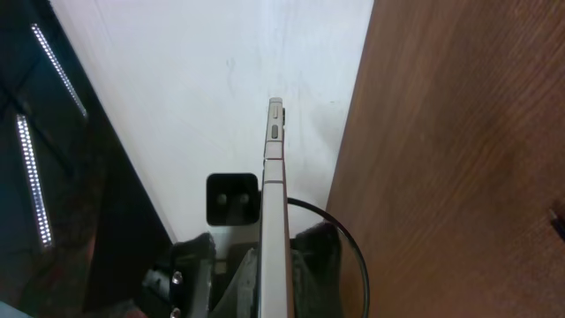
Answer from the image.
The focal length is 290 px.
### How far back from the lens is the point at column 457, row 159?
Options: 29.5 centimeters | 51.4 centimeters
29.5 centimeters

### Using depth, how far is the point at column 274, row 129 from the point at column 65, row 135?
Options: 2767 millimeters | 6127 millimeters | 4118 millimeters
2767 millimeters

